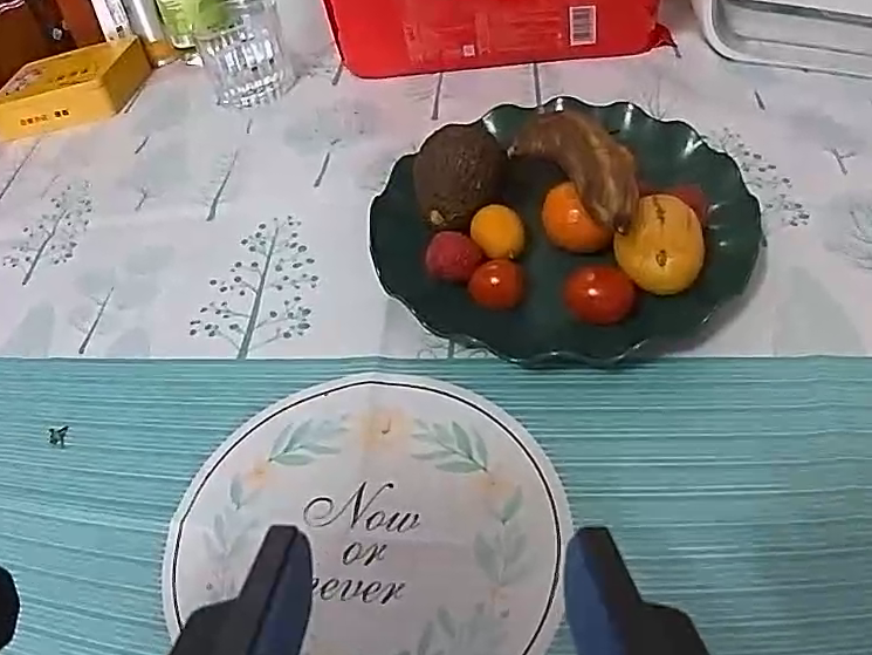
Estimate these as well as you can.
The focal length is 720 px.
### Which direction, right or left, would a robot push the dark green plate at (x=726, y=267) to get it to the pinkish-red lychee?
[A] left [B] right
A

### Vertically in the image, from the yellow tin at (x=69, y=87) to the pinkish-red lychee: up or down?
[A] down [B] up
A

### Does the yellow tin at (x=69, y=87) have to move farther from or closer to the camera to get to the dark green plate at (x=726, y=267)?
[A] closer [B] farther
A

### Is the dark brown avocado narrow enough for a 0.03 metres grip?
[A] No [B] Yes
A

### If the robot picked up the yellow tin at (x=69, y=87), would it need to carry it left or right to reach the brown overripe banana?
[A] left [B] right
B

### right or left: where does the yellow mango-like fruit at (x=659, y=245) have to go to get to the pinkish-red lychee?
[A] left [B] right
A

